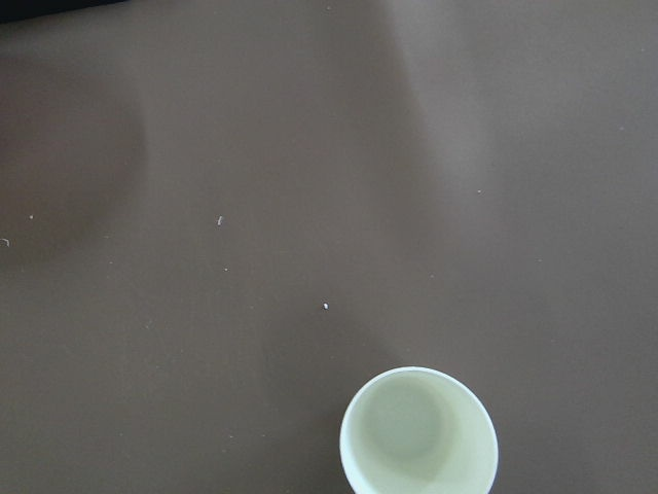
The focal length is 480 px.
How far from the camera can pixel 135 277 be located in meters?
0.348

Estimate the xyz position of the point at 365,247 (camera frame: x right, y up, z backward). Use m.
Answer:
(0.026, 0.002, -0.342)

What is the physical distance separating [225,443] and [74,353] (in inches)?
4.97

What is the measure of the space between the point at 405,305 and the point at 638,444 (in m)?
0.171

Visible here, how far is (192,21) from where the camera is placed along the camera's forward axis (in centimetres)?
39.0

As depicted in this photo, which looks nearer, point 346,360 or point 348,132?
point 346,360

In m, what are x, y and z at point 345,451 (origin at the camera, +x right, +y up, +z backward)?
(0.008, -0.102, -0.242)

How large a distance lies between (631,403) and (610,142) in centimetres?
18.2

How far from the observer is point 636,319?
0.321 metres

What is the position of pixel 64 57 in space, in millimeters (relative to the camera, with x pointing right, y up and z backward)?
(-217, 158, -390)

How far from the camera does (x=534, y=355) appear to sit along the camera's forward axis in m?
0.320

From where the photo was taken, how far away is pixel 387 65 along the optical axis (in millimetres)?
371

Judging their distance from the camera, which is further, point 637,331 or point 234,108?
point 234,108

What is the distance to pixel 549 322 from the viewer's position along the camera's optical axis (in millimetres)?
324

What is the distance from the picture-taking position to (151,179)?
0.363 meters

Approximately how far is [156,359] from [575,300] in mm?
292

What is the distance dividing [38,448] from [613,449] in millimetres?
383

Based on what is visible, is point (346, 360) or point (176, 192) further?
point (176, 192)

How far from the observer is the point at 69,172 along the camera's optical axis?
369 millimetres

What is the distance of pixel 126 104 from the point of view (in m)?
0.378

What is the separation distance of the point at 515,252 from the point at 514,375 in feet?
0.274
